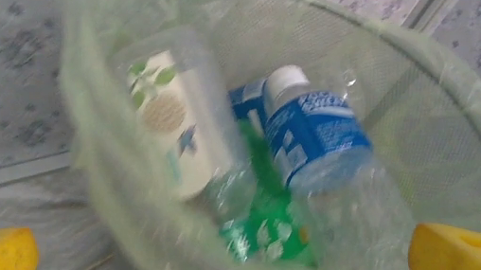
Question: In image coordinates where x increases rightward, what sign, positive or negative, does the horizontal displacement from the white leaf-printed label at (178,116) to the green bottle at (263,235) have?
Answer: positive

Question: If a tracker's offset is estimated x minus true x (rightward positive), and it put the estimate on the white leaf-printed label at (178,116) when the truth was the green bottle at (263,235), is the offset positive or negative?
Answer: negative

